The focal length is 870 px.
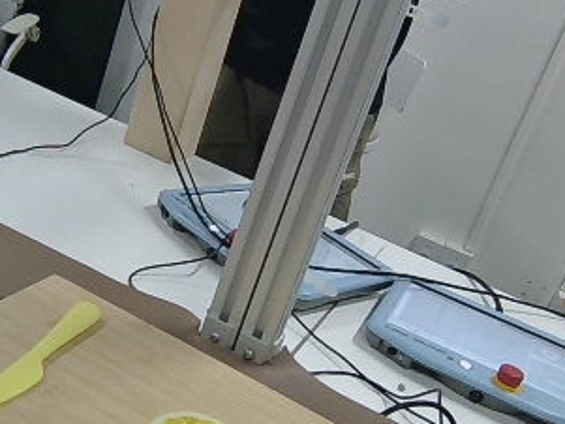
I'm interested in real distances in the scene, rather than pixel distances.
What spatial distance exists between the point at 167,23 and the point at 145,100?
0.423 ft

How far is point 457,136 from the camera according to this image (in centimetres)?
257.0

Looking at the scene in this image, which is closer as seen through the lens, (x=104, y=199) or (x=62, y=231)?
(x=62, y=231)

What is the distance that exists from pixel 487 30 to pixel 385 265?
143.6cm

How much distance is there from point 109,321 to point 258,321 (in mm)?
121

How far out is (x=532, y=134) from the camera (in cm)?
249.6

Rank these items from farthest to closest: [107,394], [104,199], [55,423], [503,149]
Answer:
1. [503,149]
2. [104,199]
3. [107,394]
4. [55,423]

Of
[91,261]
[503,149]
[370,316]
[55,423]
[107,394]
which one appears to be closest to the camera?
[55,423]

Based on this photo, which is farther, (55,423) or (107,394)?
(107,394)

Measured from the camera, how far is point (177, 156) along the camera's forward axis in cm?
140.8

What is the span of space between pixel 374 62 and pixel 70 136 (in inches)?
33.70

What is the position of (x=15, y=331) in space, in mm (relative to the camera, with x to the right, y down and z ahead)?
(-197, 88, 631)

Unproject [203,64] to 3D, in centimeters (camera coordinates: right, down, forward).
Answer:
(-12.6, -23.5, 138.6)

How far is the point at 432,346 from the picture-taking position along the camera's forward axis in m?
1.053

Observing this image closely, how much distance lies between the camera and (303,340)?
102.0 cm

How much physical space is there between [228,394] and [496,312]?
643 millimetres

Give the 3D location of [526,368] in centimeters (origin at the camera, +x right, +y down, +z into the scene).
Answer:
(29.7, 19.1, 107.3)

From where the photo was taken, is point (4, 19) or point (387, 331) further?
point (4, 19)

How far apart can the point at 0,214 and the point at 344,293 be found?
1.461 feet

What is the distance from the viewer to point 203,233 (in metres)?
1.139

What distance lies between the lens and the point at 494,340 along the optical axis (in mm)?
1122

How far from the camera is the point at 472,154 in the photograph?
2.570 metres

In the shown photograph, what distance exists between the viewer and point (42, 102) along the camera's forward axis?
1498 mm
